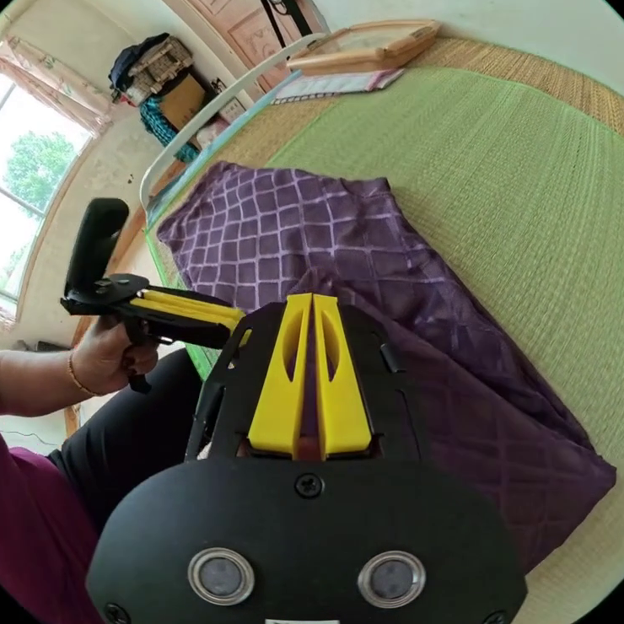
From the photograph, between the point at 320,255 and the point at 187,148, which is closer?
the point at 320,255

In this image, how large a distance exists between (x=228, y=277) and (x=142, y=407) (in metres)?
0.290

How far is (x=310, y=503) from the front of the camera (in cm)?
4.3

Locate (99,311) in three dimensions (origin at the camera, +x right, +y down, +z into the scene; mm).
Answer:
(-183, 1, 156)

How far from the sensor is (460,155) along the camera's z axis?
28.6 centimetres

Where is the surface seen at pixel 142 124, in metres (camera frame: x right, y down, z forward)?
(-2.052, -2.230, 1.855)

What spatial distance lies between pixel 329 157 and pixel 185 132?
0.650m

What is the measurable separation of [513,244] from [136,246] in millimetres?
3601

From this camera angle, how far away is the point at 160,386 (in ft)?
1.253

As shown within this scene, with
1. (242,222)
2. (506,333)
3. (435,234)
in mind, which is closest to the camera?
(506,333)

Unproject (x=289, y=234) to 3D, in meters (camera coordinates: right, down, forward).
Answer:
(-0.033, -0.112, 0.335)

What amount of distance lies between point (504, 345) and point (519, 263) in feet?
0.393

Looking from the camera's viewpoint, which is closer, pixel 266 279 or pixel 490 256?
pixel 490 256

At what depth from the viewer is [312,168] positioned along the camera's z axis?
1.370 ft

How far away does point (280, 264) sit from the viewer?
33.0 cm

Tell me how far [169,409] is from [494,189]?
2.103ft

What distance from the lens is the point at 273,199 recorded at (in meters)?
0.369

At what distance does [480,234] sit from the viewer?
25.0 centimetres

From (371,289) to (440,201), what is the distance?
0.177m

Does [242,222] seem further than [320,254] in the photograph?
Yes

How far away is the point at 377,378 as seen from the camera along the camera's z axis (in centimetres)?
7.8

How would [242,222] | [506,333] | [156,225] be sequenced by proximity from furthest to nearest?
[156,225]
[242,222]
[506,333]

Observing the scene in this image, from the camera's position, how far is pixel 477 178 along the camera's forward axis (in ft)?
0.873
